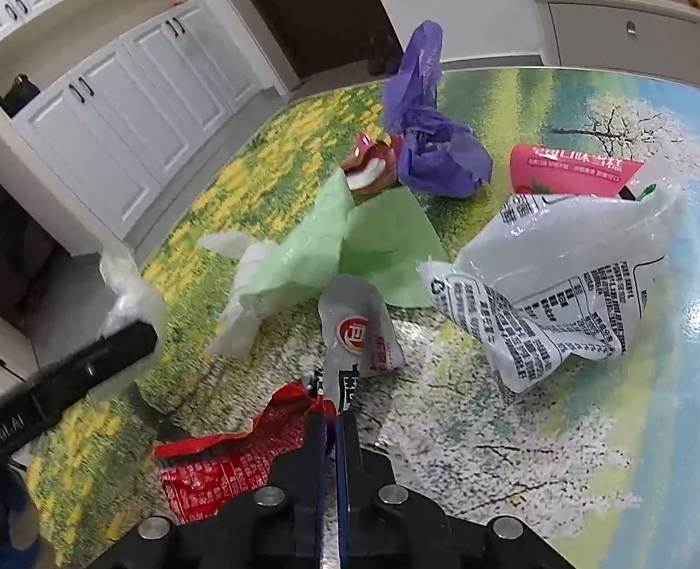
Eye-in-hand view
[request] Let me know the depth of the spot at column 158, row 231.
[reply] 64.0 inches
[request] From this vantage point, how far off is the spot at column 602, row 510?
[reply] 3.2 inches
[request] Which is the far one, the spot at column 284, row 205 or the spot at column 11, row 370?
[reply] the spot at column 11, row 370
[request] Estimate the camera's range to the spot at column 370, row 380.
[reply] 5.9 inches
